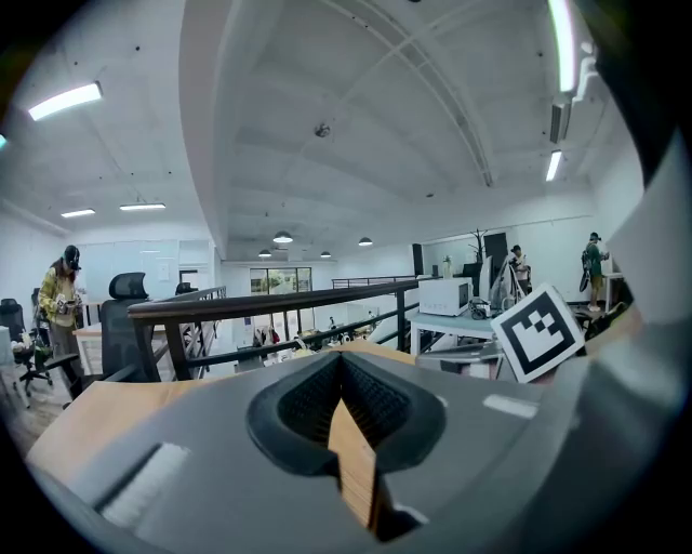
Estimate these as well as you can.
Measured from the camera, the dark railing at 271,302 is 0.69 meters away.
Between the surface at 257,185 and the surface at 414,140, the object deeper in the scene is the surface at 257,185.
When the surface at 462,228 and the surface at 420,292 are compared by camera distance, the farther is the surface at 462,228.
